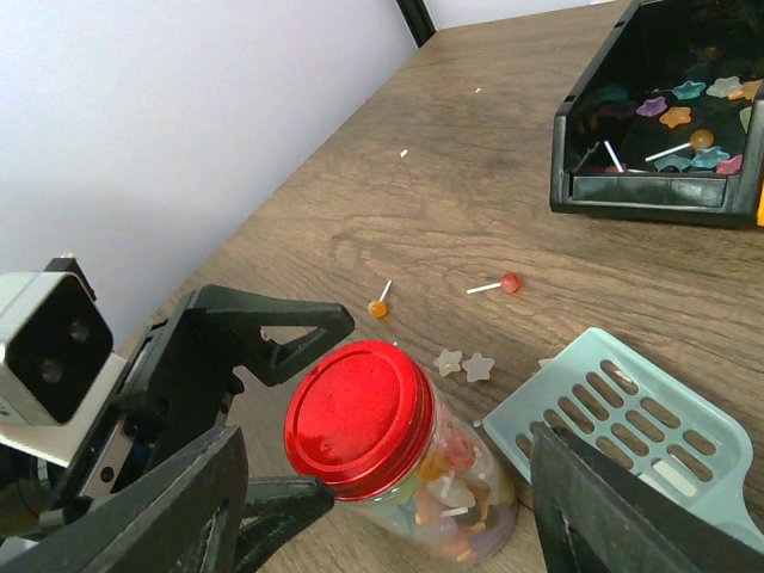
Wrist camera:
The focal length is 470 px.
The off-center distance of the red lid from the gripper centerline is 0.9 centimeters left.
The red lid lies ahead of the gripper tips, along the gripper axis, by 7.3 centimeters.
